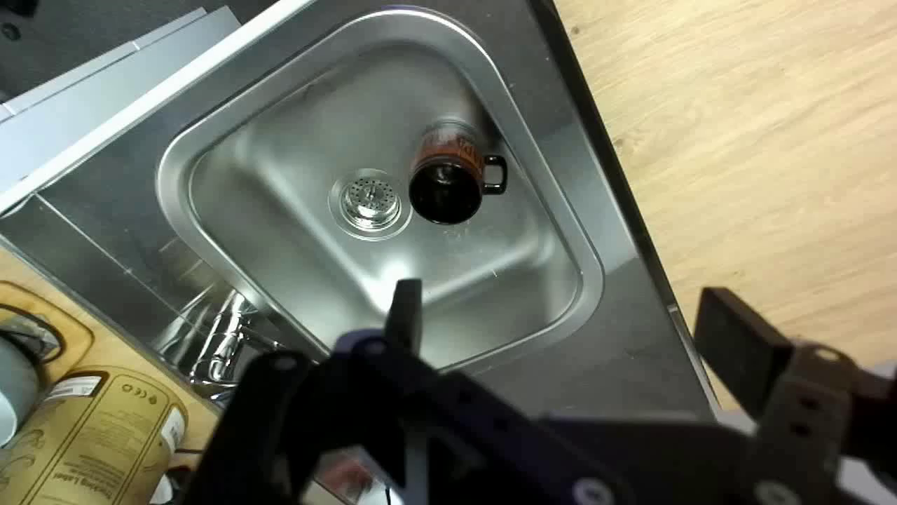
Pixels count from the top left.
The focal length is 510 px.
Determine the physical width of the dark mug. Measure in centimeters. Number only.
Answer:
10.2
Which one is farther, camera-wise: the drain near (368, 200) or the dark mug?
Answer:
drain
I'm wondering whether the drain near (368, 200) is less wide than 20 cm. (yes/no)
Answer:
yes
